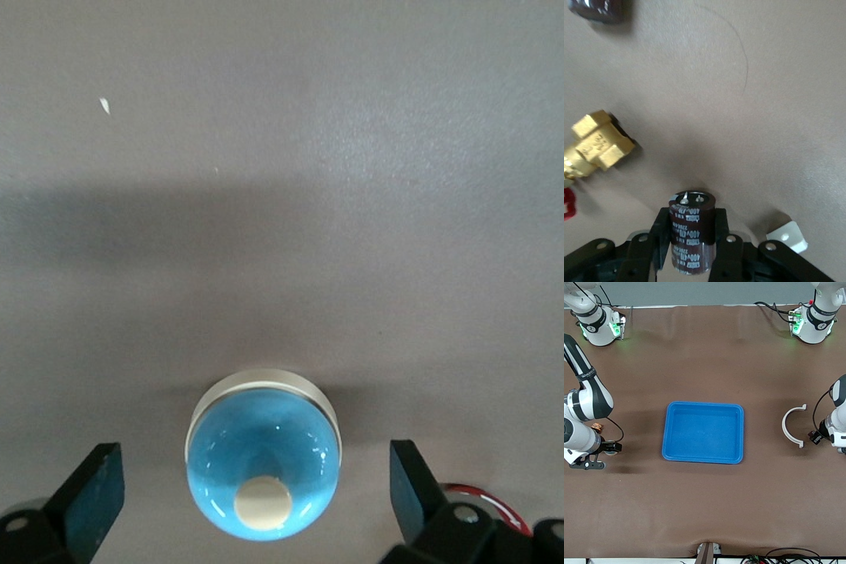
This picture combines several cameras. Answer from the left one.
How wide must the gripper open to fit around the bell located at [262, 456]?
5.8 cm

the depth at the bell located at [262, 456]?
15.8 cm

